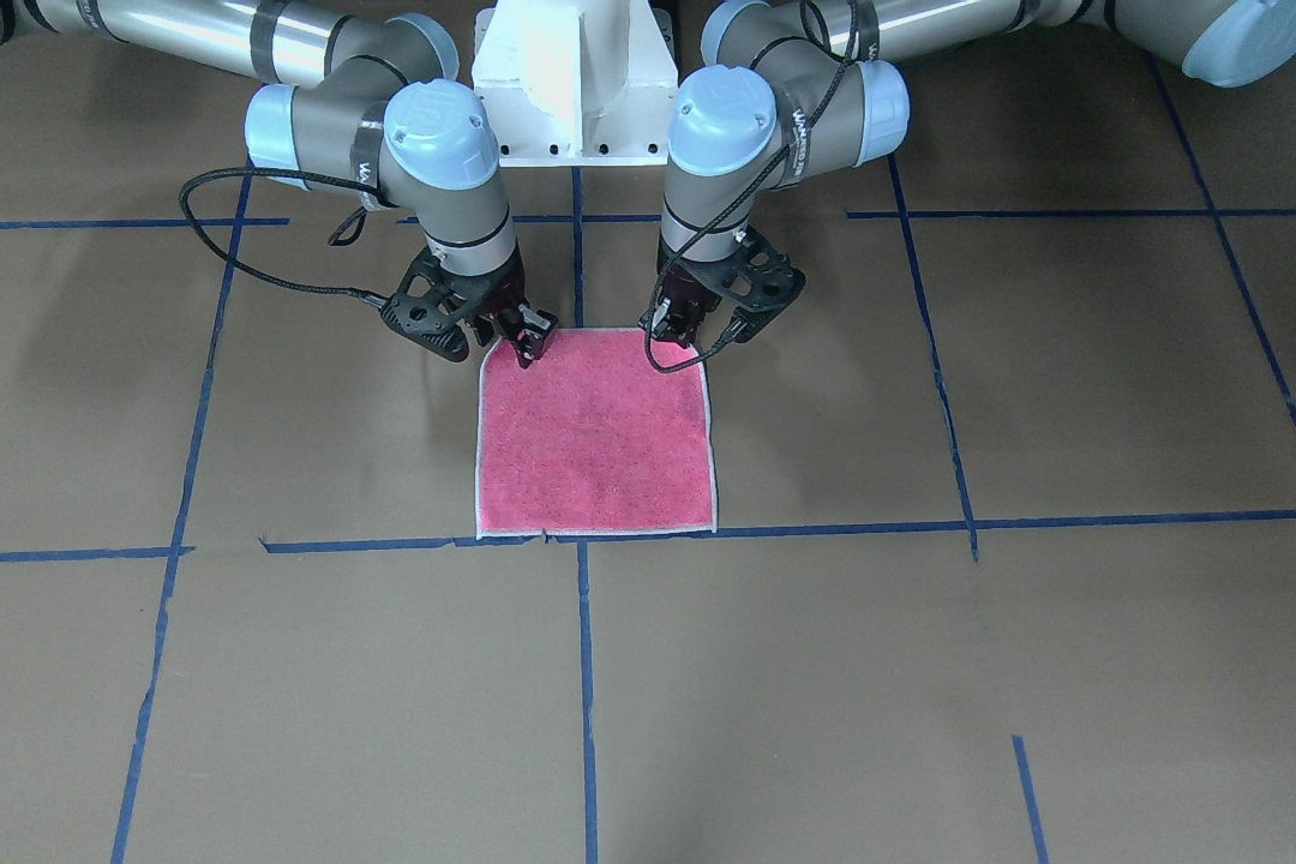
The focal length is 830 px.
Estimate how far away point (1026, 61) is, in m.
1.14
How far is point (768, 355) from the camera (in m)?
0.93
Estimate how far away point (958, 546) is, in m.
0.85
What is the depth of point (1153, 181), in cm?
106.6
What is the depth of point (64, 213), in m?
0.97
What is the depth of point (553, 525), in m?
0.84
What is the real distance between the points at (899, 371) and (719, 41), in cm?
40.0
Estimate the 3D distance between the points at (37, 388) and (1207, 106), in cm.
147.4
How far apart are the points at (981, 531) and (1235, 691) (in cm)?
27.2
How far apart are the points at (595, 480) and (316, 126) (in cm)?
41.4
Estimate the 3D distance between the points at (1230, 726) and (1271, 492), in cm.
26.4
